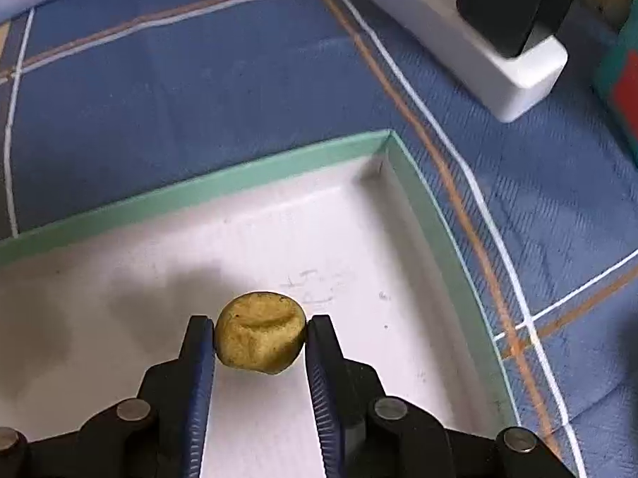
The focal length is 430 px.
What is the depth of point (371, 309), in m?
0.153
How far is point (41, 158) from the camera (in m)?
0.197
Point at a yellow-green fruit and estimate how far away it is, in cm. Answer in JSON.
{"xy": [258, 332], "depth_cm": 10.6}
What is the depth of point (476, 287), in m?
0.150
